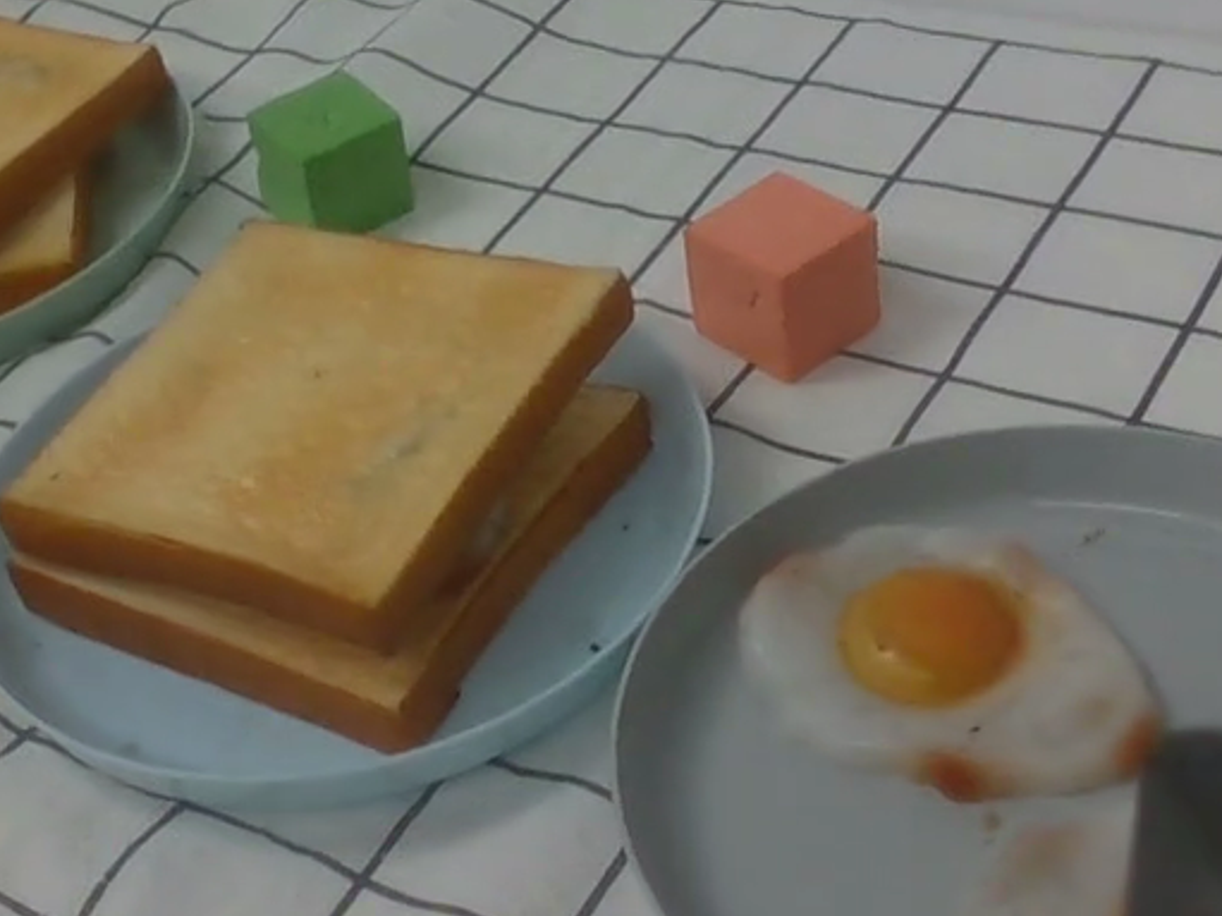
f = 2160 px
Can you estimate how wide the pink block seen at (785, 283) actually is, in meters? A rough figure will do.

0.05 m

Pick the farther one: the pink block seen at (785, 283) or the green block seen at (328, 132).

the green block

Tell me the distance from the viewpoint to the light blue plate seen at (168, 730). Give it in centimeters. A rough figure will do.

50 cm

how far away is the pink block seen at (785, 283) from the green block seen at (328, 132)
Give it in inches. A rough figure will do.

6 in

